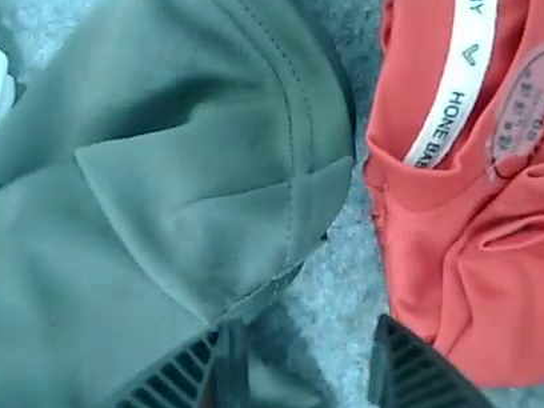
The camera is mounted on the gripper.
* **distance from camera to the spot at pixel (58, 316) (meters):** 0.143
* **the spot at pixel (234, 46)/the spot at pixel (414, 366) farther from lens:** spot at pixel (234, 46)
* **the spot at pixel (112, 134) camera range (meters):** 0.169
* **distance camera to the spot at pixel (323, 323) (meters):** 0.206
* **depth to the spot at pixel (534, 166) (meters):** 0.164
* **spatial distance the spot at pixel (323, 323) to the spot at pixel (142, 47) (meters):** 0.107
